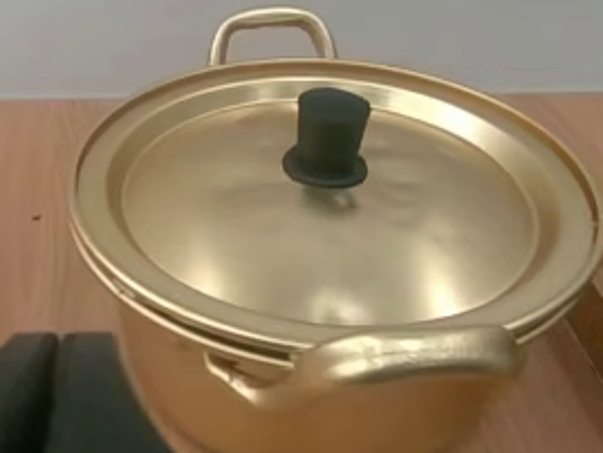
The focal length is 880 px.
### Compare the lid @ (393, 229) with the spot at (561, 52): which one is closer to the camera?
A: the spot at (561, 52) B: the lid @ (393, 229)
B

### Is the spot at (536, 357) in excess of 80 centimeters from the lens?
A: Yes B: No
B

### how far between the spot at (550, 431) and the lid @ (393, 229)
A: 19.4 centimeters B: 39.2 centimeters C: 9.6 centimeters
C

